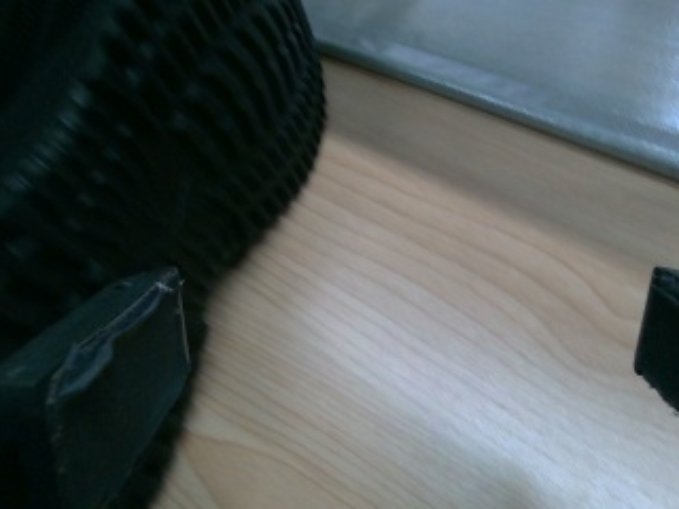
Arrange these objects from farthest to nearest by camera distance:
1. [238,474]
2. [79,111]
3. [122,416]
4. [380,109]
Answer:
[380,109]
[238,474]
[79,111]
[122,416]

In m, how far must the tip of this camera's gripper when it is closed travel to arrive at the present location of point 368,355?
0.064

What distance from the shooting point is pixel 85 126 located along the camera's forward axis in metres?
0.123

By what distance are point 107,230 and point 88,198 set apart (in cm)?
1.0

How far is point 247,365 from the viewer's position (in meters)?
0.172

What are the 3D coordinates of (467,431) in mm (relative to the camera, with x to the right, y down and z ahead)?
(42, 58, 148)

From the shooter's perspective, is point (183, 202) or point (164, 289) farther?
point (183, 202)

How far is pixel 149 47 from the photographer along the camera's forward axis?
136 millimetres

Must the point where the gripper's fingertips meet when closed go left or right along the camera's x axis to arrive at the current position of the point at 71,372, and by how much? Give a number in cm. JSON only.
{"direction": "left", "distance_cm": 4.9}

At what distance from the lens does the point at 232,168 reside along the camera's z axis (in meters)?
0.172

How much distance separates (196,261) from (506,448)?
119 millimetres

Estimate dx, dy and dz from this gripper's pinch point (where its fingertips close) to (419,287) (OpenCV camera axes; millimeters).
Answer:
(16, 7, 69)

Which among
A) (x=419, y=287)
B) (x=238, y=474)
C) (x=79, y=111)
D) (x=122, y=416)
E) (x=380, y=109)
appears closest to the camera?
(x=122, y=416)

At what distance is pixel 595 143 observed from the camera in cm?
20.7

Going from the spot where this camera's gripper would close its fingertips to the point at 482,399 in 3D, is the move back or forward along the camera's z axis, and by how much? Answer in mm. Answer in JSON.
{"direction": "forward", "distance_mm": 41}

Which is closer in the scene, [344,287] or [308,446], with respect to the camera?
[308,446]

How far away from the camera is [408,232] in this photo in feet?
0.646

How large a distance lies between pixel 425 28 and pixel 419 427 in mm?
239

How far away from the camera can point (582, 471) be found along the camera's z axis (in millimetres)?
136

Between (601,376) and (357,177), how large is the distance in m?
0.131

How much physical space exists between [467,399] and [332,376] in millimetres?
48

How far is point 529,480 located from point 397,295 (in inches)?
3.02

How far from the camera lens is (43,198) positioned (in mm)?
116

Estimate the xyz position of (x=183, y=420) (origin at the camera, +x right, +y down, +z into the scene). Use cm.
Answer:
(-5.4, 5.8, 16.3)

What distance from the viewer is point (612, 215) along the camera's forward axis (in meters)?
0.188

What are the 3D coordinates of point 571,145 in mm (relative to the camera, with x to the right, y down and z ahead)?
(112, -52, 214)

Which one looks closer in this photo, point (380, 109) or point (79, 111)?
point (79, 111)
